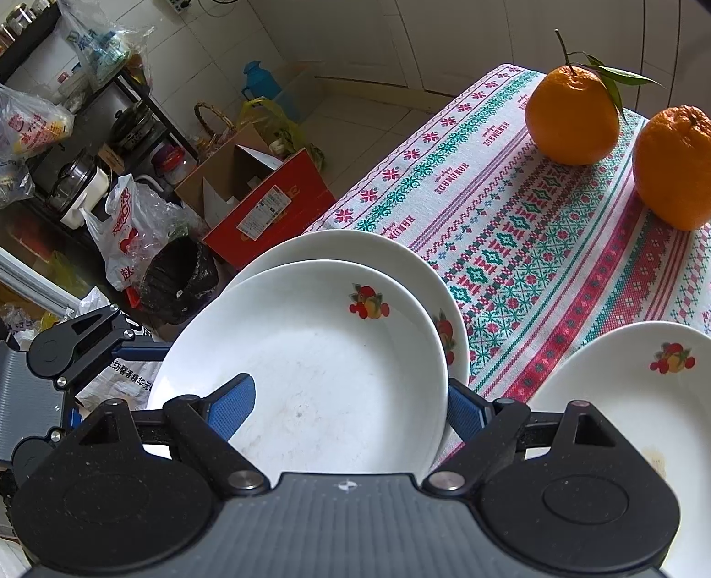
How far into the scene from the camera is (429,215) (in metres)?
0.245

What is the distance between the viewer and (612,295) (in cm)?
17.1

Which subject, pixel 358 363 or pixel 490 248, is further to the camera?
pixel 490 248

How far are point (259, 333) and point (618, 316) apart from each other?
216 millimetres

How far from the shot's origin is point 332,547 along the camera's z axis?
4.0 cm

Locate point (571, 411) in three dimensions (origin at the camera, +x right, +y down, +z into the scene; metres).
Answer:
(0.060, 0.033, 0.076)

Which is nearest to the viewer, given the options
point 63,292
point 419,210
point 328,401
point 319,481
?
point 319,481

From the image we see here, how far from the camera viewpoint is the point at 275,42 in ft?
4.391

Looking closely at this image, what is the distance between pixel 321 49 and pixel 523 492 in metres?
1.610

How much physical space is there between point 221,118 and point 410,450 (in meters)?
1.344

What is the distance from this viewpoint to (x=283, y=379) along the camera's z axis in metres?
0.169

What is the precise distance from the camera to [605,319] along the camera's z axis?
0.167 m

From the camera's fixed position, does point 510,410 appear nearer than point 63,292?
Yes

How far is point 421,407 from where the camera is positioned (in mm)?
135

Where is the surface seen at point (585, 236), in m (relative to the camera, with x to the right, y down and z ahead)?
(0.158, -0.038, 0.194)

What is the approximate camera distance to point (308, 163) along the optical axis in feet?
2.377

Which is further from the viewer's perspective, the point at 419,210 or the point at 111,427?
the point at 419,210

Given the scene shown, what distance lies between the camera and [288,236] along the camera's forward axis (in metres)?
0.827

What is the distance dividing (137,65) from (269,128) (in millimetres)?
549

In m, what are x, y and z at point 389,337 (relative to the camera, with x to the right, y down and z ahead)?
(0.016, 0.023, 0.158)

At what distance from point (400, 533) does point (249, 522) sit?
0.024m

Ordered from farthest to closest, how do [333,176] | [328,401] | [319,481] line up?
1. [333,176]
2. [328,401]
3. [319,481]

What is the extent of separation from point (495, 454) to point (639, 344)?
0.138 meters
